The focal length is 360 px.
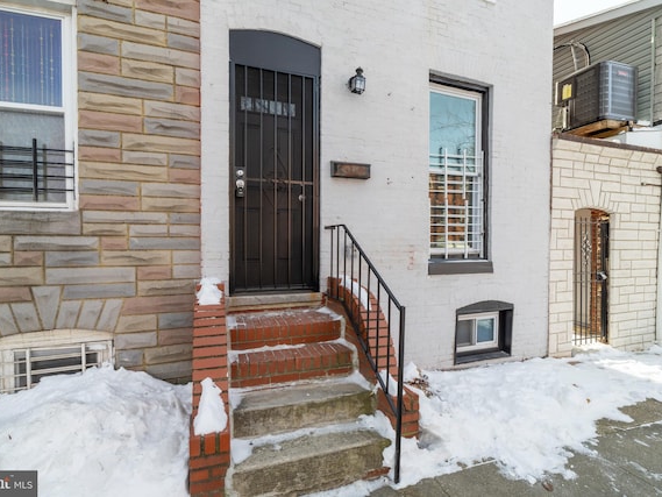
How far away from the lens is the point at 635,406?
11.5ft

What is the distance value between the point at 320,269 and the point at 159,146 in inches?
73.4

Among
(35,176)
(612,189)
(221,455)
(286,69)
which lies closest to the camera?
(221,455)

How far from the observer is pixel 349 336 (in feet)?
10.1

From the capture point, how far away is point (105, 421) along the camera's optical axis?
237 cm

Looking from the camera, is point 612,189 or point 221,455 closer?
point 221,455

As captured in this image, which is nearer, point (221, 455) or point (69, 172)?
point (221, 455)

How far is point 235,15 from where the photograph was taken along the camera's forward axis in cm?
331

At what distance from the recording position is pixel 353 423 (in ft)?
8.51

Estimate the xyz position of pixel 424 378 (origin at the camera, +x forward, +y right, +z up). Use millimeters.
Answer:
(3800, 993, -1392)

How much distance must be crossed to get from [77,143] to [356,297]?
263cm

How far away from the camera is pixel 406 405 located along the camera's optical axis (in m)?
2.53

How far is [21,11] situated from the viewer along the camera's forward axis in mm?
2848

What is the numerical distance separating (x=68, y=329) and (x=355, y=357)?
7.79 feet

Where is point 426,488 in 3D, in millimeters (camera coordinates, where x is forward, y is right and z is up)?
(2312, 619, -1558)

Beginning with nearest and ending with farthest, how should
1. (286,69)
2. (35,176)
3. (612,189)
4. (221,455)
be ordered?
(221,455) → (35,176) → (286,69) → (612,189)

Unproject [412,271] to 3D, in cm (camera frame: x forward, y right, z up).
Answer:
(407, 93, -27)

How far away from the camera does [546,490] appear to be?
7.62 feet

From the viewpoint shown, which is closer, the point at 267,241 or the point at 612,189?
the point at 267,241

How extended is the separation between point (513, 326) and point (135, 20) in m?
5.24

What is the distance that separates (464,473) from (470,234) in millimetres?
2909

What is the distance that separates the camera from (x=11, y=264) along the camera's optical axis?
2739 mm

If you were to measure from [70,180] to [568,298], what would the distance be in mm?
5907
